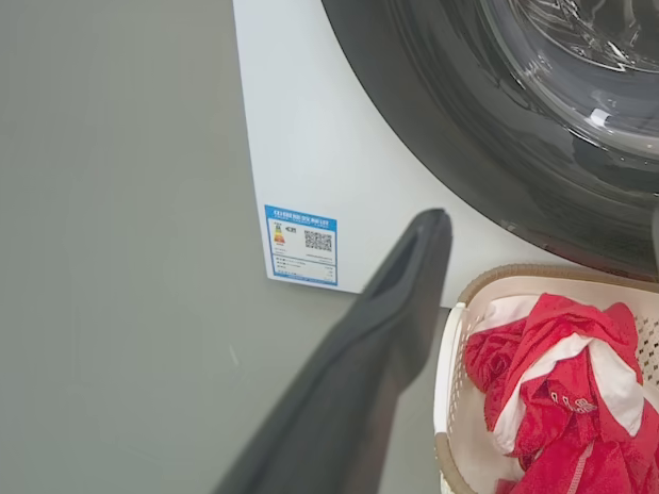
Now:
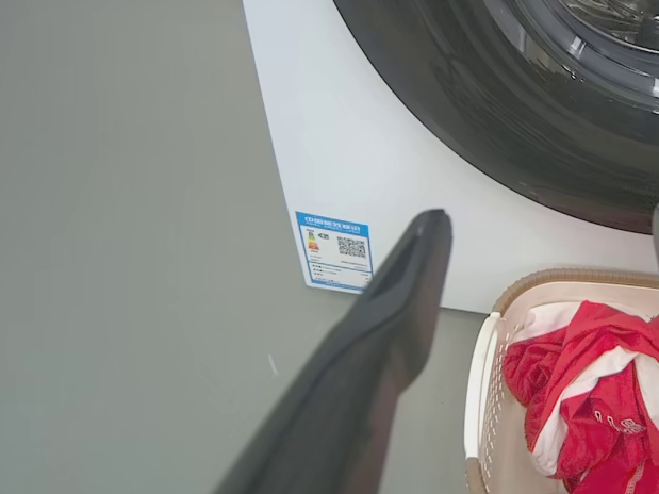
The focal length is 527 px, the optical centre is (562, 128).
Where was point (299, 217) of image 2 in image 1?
[268, 211]
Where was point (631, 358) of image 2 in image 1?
[586, 343]
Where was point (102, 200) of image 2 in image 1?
[47, 190]
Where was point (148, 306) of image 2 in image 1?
[100, 297]
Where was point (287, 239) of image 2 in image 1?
[253, 233]
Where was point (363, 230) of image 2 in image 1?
[331, 224]
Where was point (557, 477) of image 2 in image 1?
[513, 455]
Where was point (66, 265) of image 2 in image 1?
[11, 255]
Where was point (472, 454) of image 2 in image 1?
[441, 429]
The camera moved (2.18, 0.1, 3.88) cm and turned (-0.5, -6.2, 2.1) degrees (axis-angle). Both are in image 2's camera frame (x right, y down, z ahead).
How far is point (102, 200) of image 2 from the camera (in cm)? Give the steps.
In image 1: (47, 190)
Lens distortion: too large to triangulate
Depth ≈ 61.3 cm
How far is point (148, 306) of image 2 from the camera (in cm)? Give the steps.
In image 1: (100, 297)
Lens distortion: too large to triangulate
Depth ≈ 52.6 cm
